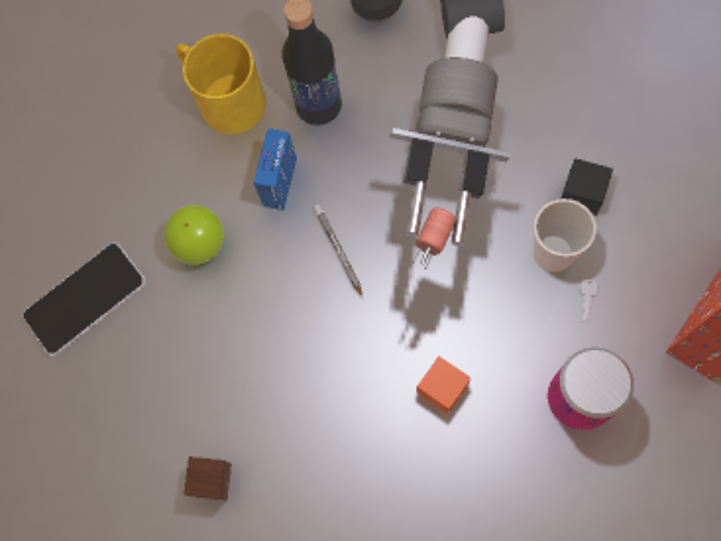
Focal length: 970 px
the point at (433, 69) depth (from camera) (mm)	981
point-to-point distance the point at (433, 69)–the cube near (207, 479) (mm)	513
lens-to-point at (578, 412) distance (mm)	1024
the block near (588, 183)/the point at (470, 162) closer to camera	point at (470, 162)
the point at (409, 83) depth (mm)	1256
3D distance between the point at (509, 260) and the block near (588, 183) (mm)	127
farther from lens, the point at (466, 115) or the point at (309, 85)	point at (309, 85)
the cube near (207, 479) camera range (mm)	1086
